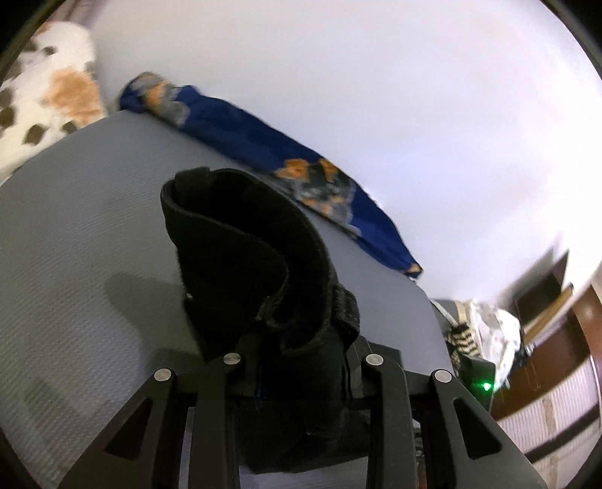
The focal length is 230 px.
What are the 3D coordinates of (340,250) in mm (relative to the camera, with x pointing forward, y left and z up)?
(564, -96, 7)

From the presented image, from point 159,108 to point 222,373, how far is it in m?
0.54

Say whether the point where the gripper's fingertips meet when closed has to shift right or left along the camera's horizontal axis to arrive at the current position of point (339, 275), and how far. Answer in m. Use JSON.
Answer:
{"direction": "right", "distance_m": 0.082}

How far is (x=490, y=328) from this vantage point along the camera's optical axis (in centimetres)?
99.7

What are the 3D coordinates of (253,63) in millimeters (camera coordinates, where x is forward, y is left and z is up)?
(406, 114, 453)

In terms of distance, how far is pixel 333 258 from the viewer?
51.4 cm

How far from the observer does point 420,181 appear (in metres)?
0.62

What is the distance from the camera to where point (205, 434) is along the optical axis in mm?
42

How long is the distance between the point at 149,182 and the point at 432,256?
0.94 metres

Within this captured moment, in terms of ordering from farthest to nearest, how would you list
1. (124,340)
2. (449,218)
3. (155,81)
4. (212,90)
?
(449,218)
(212,90)
(155,81)
(124,340)

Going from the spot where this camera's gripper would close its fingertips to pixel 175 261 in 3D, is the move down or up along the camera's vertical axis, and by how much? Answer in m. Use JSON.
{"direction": "up", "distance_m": 0.025}

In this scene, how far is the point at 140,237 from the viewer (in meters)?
0.23

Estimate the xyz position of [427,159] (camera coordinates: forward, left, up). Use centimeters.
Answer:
(57.1, -37.3, 27.8)

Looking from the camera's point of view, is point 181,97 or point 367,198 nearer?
point 181,97

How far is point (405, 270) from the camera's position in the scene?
0.76m

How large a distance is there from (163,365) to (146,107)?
0.51 metres

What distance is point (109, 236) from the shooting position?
20.2 cm

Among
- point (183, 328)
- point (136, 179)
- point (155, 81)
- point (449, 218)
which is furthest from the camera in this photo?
point (449, 218)

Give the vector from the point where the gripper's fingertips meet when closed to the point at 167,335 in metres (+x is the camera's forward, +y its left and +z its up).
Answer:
(0.064, 0.134, -0.047)

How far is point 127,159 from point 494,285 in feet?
5.38

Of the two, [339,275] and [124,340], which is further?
[339,275]

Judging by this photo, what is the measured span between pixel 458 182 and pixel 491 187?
17.8 centimetres

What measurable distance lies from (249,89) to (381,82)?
330 millimetres

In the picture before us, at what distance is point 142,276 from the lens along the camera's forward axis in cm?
21.1

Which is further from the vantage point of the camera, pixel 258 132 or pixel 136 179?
pixel 258 132

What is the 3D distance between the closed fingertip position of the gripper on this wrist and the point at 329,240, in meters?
0.43

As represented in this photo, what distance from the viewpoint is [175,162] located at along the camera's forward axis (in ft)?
1.17
